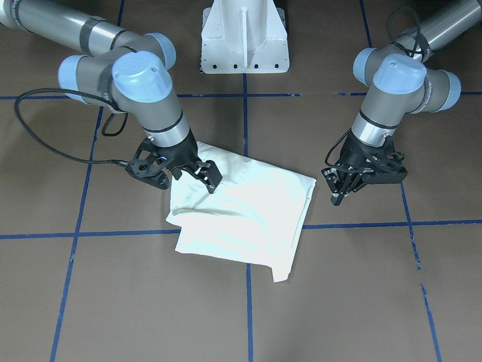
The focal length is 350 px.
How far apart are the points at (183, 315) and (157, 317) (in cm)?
5.4
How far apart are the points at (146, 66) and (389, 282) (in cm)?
66.9
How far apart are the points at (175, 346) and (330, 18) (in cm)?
105.2
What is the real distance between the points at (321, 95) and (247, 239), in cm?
48.4
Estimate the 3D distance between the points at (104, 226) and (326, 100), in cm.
67.7
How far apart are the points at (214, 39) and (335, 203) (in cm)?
64.7
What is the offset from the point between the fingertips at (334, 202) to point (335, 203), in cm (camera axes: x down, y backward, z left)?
0.3, 1.5, 0.1
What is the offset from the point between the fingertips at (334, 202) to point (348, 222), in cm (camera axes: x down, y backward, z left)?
5.4, -6.3, -4.6
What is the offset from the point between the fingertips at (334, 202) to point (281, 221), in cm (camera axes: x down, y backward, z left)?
4.8, -2.8, 11.8
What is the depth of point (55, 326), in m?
0.727
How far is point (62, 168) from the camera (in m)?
0.880
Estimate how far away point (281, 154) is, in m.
0.921
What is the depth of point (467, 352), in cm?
74.4
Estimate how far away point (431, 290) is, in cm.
78.9
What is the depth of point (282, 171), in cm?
87.2
